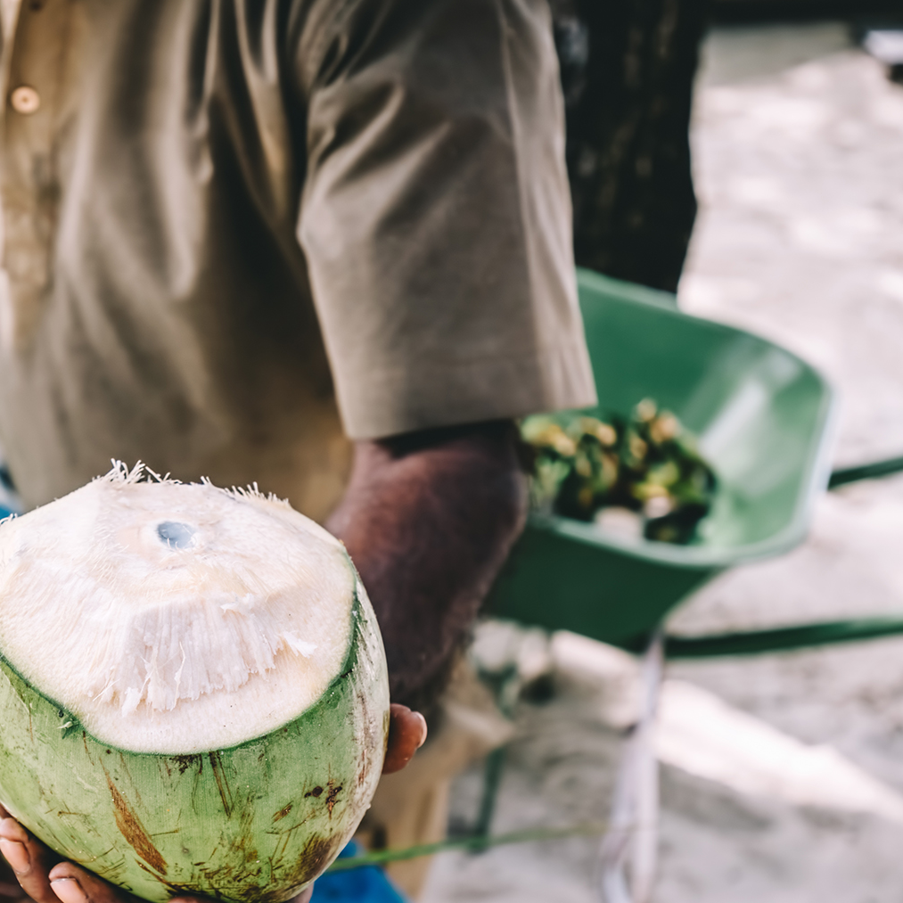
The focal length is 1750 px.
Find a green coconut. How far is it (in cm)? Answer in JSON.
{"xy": [172, 687], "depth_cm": 66.1}
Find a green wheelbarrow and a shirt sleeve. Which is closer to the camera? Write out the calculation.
Green wheelbarrow: pixel (741, 525), depth ≈ 169.8 cm
Shirt sleeve: pixel (441, 192), depth ≈ 86.2 cm
Comparison: 86.2 < 169.8
Answer: shirt sleeve
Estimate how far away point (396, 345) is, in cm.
88.3
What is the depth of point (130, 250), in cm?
101.6
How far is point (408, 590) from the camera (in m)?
0.841
